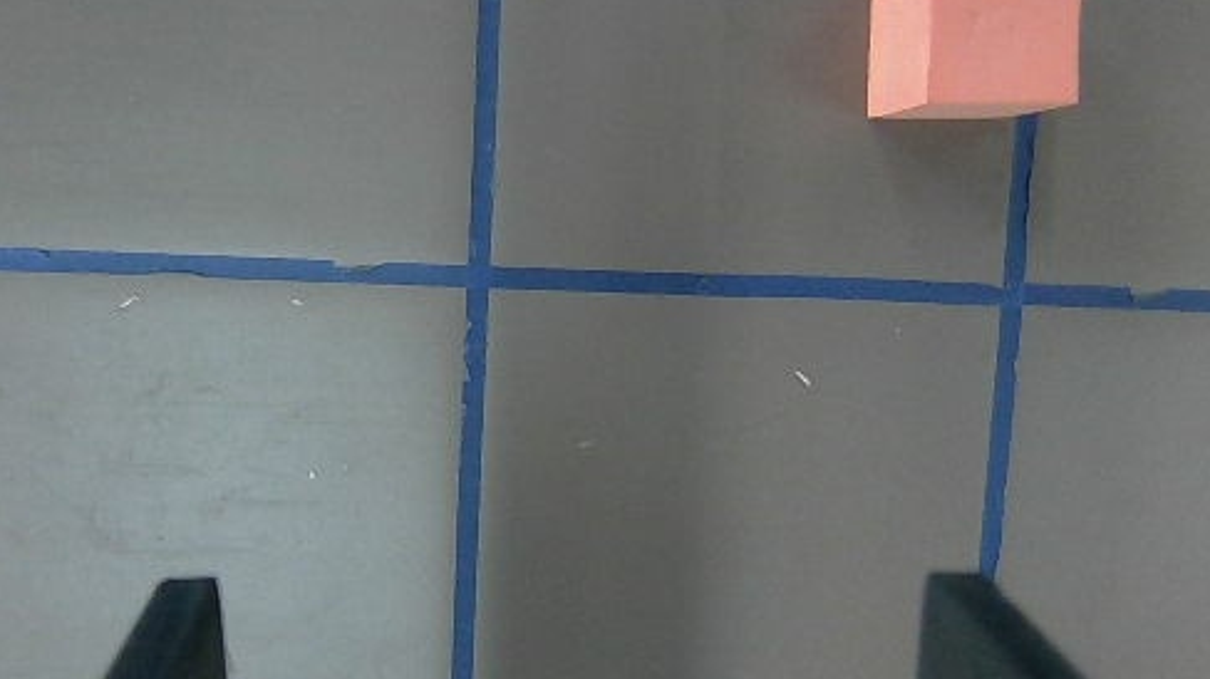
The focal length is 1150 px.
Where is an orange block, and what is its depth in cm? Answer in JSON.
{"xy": [970, 26], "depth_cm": 45.3}
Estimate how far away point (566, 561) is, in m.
0.51
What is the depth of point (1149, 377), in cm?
52.1
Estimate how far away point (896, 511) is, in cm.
51.9
